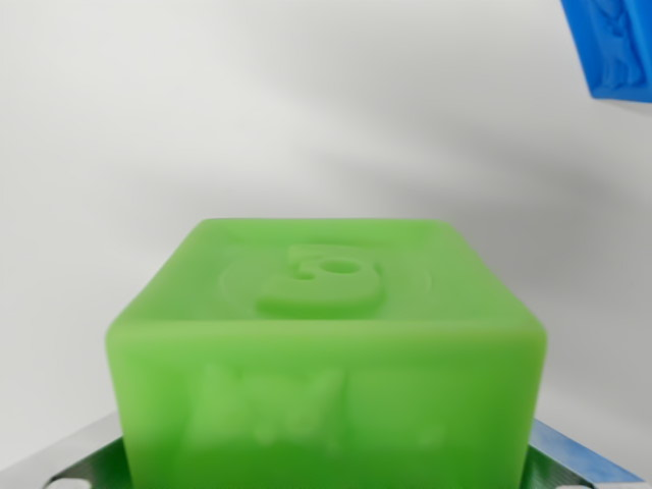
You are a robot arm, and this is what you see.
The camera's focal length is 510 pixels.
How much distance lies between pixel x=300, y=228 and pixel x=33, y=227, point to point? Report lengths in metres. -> 0.19
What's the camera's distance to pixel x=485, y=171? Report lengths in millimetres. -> 238
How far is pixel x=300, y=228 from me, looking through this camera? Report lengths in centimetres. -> 11
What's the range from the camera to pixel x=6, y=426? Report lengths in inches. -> 11
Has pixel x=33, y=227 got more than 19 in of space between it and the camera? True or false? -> False.
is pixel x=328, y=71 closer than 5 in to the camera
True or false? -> False.
